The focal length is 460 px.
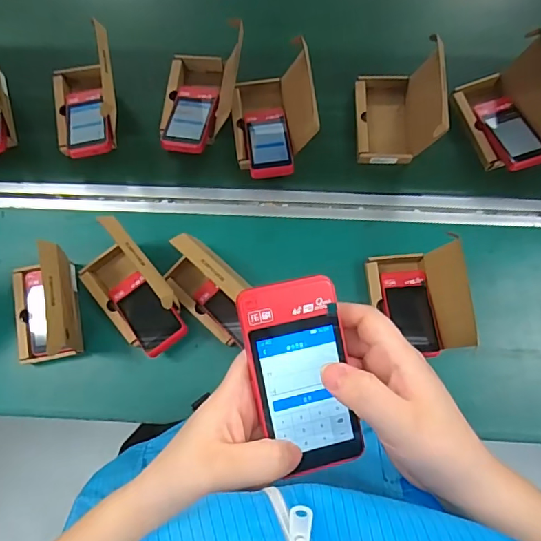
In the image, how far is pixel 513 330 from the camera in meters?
0.662

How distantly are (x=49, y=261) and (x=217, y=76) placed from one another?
17.02 inches

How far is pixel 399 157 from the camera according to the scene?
72.9 centimetres

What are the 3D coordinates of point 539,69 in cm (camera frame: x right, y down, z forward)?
(40.9, -30.4, 70.4)

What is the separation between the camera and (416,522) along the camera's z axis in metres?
0.232

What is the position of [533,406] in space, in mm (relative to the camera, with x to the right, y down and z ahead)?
(357, 185, 631)

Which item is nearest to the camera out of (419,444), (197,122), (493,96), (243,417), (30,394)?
(419,444)

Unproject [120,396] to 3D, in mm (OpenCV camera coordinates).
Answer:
(-210, 177, 652)

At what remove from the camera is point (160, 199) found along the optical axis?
737 mm

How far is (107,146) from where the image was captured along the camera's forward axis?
71.4 centimetres

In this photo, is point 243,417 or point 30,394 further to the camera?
point 30,394

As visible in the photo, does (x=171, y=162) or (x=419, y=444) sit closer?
(x=419, y=444)

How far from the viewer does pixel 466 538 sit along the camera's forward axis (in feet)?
0.738

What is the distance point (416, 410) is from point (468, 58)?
87.5cm

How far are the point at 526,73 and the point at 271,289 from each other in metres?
0.676

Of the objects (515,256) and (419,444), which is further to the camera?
(515,256)

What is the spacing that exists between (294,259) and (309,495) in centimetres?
47.4

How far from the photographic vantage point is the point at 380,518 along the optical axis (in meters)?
0.235

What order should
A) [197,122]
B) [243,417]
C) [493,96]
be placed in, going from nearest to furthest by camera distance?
[243,417] → [197,122] → [493,96]

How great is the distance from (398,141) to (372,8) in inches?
15.39

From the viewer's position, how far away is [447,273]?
0.600 metres

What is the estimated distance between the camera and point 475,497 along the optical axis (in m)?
0.263

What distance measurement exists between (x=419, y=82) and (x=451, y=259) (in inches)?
13.46
